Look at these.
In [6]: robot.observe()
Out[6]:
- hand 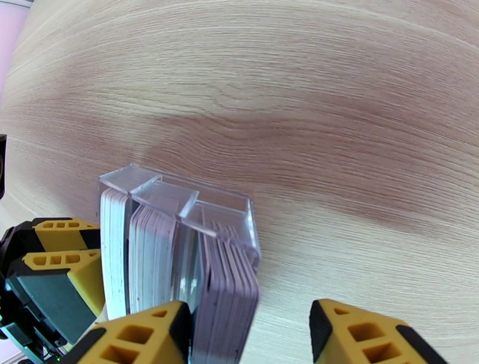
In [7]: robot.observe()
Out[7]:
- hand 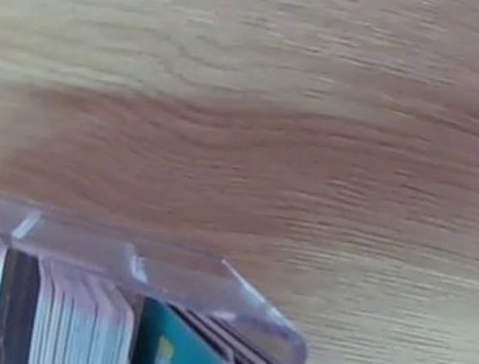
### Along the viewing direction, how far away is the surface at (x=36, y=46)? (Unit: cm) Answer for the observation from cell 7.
17.2 centimetres

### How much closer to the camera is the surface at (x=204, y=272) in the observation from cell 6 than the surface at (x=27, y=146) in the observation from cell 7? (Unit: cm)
9.8 centimetres

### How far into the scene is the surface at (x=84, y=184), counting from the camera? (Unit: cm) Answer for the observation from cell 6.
18.7 centimetres

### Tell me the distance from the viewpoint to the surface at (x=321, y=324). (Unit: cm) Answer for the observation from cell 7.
16.0 centimetres

